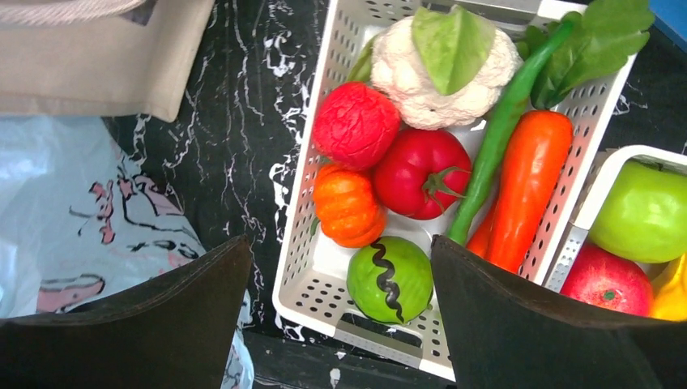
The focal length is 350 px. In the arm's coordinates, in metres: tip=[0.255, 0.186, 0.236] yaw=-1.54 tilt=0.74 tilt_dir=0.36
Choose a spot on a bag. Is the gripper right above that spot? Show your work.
Bag: at (99, 54)
Spot straight below the gripper: (390, 190)
Error right in the picture ≈ -0.244 m
Error up in the picture ≈ 0.115 m
Picture right, in the arm's axes = (cos(yaw), sin(yaw)) = (cos(-1.54), sin(-1.54)) = (0.031, -1.000)
Picture up, in the arm's axes = (-sin(yaw), cos(yaw)) = (1.000, 0.031)
Move = error right · picture right + error up · picture up = -0.244 · (0.031, -1.000) + 0.115 · (1.000, 0.031) = (0.107, 0.248) m
Target = tip + move = (0.255, 0.186) + (0.107, 0.248) = (0.362, 0.434) m
Length of the move = √(0.107² + 0.248²) = 0.270 m
Lined up (within 0.02 m)? 0.270 ≥ 0.02, so no
